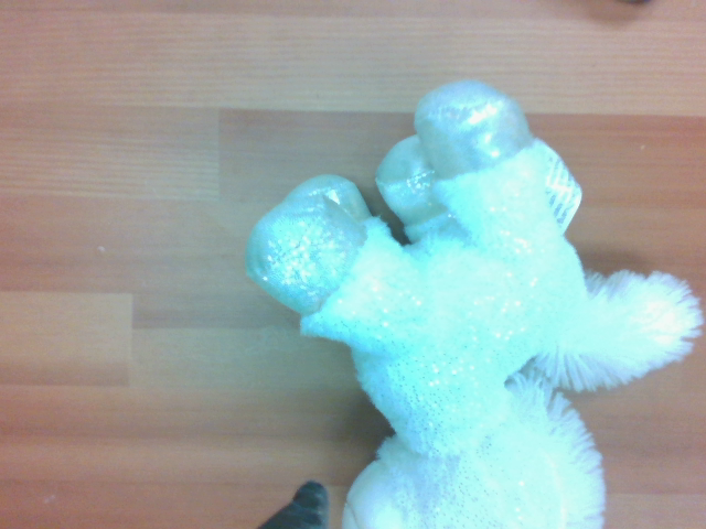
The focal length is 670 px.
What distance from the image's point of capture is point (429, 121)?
22.7 centimetres

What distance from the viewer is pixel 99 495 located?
0.288 m

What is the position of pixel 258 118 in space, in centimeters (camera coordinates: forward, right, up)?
(28.7, -4.1, 6.0)

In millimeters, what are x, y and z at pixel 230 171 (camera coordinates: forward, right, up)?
(287, -53, 37)

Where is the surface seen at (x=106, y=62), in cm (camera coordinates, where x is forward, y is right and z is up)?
(28.8, -10.6, 8.4)

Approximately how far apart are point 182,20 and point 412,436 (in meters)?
0.197

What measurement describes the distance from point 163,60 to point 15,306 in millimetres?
123

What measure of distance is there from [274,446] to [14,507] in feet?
0.373

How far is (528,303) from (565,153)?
90 millimetres

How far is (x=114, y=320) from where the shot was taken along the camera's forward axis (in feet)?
0.942

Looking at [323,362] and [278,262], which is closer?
[278,262]

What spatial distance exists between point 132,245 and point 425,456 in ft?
0.493

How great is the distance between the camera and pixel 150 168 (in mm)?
287

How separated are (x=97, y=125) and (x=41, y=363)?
104 millimetres

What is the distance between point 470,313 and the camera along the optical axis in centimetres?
22.3

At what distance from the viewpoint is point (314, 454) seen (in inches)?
11.38

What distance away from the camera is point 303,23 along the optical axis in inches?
11.35

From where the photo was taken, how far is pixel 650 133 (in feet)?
0.946

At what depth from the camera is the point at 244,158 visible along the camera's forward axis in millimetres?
287

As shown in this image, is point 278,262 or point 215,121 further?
point 215,121
